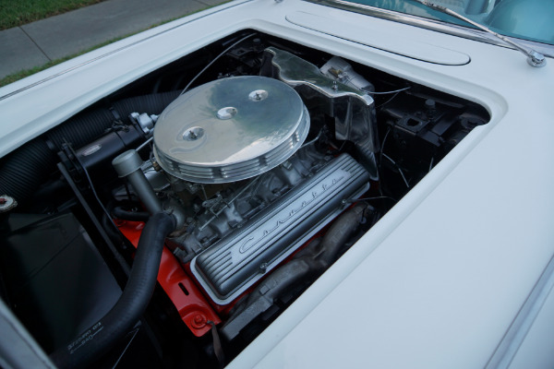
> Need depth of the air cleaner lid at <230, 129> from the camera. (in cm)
108.4 cm.
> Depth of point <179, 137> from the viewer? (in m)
1.086 m.
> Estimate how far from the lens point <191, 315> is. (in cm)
108.2 cm.
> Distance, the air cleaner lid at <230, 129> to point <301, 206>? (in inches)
11.2 in.
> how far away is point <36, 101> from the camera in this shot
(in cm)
131.5 cm.
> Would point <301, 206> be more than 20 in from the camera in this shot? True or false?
True.
